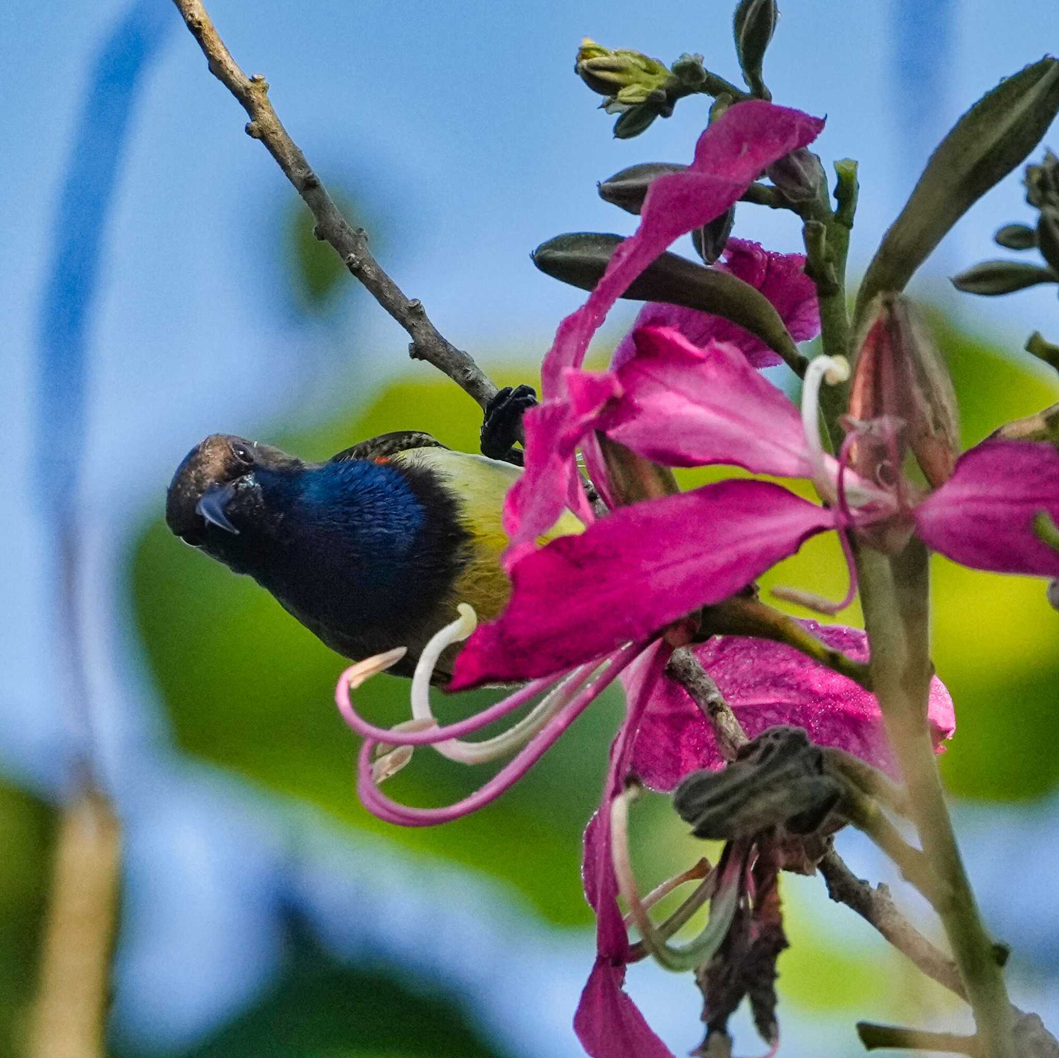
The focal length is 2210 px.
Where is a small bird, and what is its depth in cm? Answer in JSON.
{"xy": [362, 529], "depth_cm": 27.9}
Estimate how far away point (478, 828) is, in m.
0.31
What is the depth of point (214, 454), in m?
0.29
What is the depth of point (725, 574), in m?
0.10
